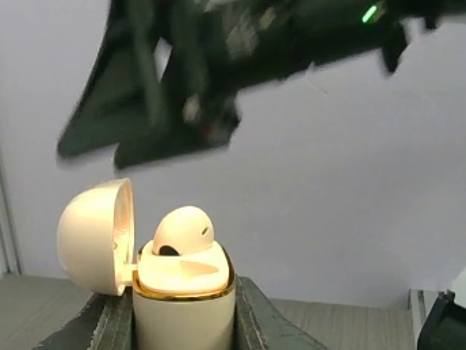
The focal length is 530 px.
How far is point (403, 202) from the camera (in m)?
0.772
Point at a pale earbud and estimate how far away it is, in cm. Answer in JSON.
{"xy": [184, 232], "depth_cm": 13.2}
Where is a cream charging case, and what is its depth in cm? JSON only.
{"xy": [182, 293], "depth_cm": 10.9}
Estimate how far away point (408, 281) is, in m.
0.811
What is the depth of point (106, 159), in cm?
89.5
